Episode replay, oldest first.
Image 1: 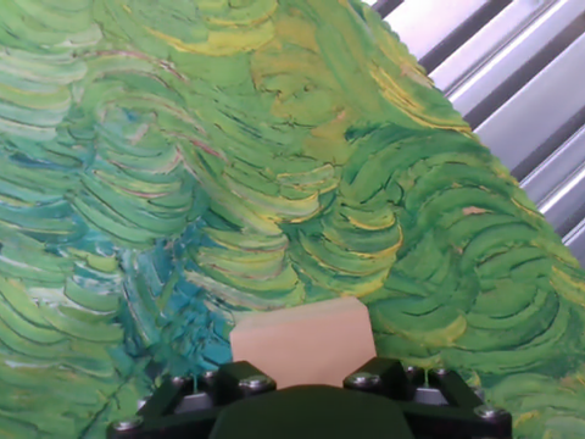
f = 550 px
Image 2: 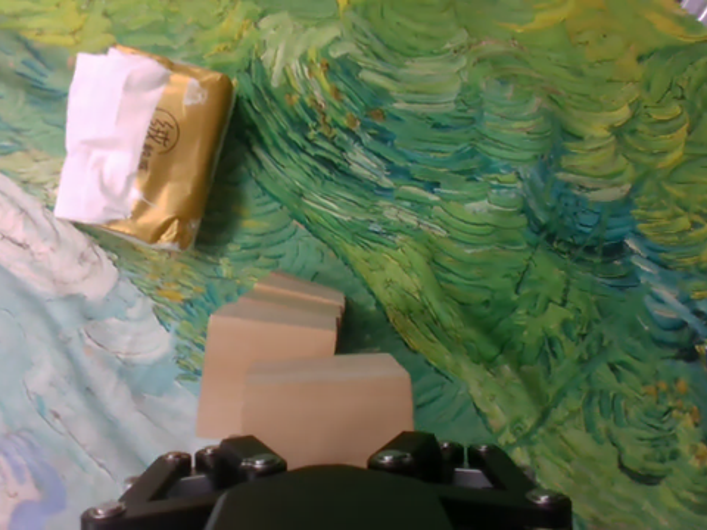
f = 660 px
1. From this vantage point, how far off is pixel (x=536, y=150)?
around 21.5 in
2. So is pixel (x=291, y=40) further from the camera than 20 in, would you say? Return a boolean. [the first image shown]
false
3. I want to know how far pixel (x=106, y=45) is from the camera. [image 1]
around 11.8 in
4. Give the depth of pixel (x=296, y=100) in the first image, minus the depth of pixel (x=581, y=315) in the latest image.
-9.9 in
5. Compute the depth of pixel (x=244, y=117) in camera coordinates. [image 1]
around 11.7 in
